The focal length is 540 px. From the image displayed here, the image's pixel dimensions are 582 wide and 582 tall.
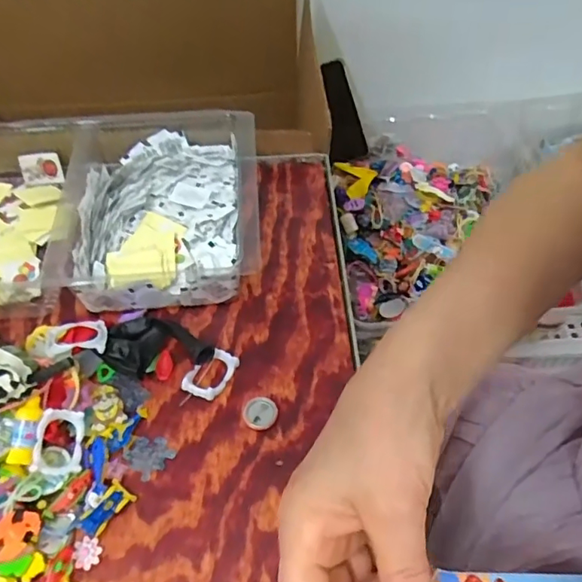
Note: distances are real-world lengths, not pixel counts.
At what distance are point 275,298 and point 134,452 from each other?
16.3 cm

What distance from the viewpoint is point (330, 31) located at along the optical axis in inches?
32.75

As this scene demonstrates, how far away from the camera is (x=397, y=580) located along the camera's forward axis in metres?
0.221

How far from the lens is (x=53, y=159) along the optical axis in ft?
1.757

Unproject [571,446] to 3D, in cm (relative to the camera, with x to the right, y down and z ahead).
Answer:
(17.8, 9.9, 33.8)

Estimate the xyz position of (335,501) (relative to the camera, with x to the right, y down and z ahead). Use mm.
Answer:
(19, 89, 228)

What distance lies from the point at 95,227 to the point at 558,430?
0.389m

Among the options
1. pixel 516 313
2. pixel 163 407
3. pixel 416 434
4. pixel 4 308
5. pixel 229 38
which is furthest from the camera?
pixel 229 38

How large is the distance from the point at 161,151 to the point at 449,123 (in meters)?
0.580

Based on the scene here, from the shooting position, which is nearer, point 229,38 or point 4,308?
point 4,308

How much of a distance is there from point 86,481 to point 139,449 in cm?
3.9

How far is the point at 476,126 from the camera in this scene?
92.6 cm

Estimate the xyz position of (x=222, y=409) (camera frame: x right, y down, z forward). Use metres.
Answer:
(-0.050, 0.088, 0.396)

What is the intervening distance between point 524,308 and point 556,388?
15.4 centimetres

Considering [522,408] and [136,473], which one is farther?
[522,408]

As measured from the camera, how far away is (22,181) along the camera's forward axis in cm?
54.5

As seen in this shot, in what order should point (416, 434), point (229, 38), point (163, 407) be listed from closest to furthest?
point (416, 434), point (163, 407), point (229, 38)

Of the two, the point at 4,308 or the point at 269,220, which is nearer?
the point at 4,308

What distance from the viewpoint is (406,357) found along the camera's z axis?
248 millimetres

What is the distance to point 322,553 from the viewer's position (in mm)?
228

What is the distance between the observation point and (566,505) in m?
0.305

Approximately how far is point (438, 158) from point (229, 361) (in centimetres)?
75.2

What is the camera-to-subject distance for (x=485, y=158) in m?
1.011
